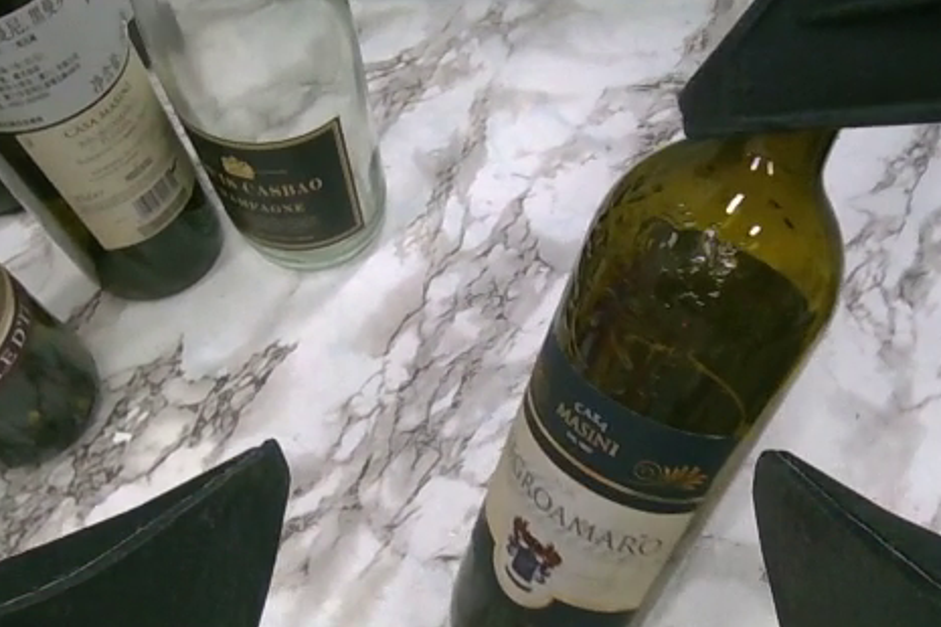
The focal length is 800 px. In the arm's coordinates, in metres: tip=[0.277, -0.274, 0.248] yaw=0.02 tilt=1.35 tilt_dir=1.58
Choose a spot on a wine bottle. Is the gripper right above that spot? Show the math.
Wine bottle: at (7, 11)
Spot straight below the gripper: (512, 612)
Gap right in the image ≈ -0.170 m
Gap up in the image ≈ 0.170 m
Image right, in the arm's axes = (cos(yaw), sin(yaw)) = (cos(0.02), sin(0.02)) = (1.000, 0.020)
Image up, in the arm's axes = (-sin(yaw), cos(yaw)) = (-0.020, 1.000)
Move = gap right × image right + gap up × image up = -0.170 × (1.000, 0.020) + 0.170 × (-0.020, 1.000) = (-0.173, 0.167) m
Target = tip + move = (0.277, -0.274) + (-0.173, 0.167) = (0.104, -0.107) m
Distance to move = √((-0.173)² + 0.167²) = 0.240 m
Lined up (within 0.02 m)? 0.240 ≥ 0.02, so no
